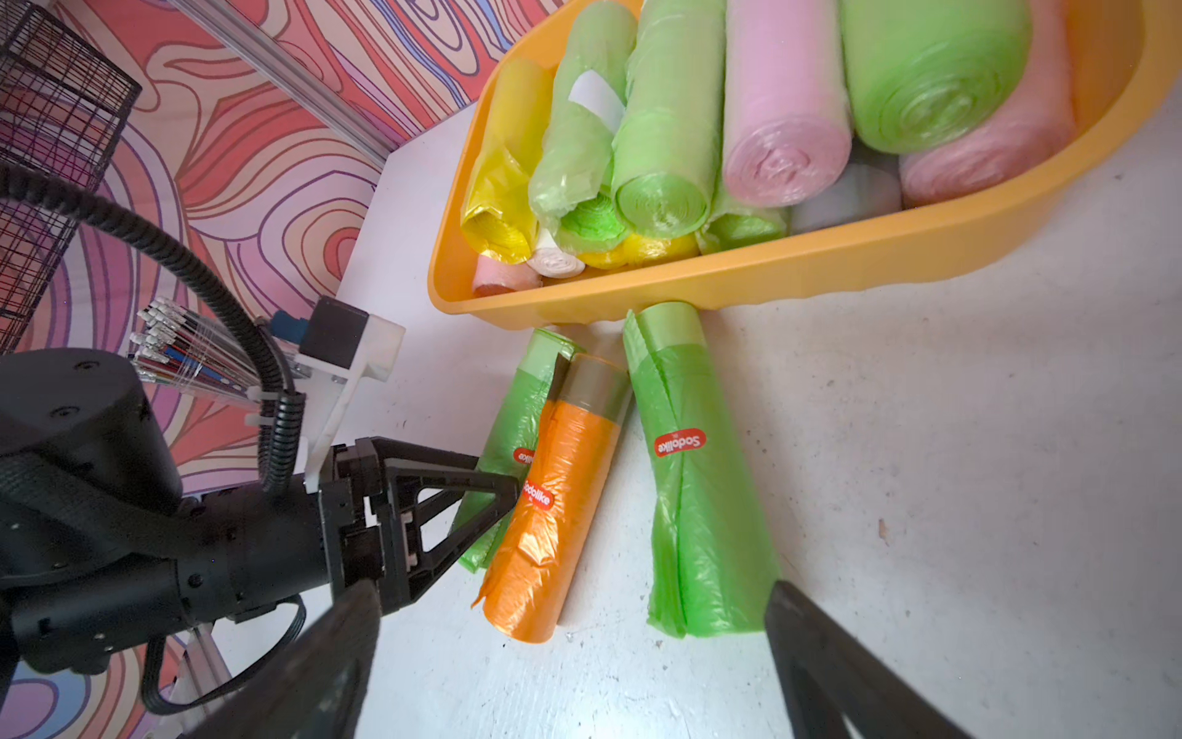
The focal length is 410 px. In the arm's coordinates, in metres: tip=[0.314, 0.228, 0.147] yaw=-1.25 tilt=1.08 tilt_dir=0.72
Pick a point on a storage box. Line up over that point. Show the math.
Storage box: at (767, 268)
Going straight down, the gripper lands at: (713, 605)
Gap right in the image ≈ 0.050 m
Gap up in the image ≈ 0.113 m
Image right, in the arm's axes = (cos(yaw), sin(yaw)) = (cos(-1.25), sin(-1.25)) = (0.315, -0.949)
Image up, in the arm's axes = (-sin(yaw), cos(yaw)) = (0.949, 0.315)
Move = gap right · image right + gap up · image up = 0.050 · (0.315, -0.949) + 0.113 · (0.949, 0.315) = (0.123, -0.012) m
New position = tip + move = (0.314, 0.228) + (0.123, -0.012) = (0.437, 0.216) m
Length of the move = √(0.123² + (-0.012)²) = 0.124 m
Lined up before the move (within 0.02 m)? 0.124 ≥ 0.02, so no
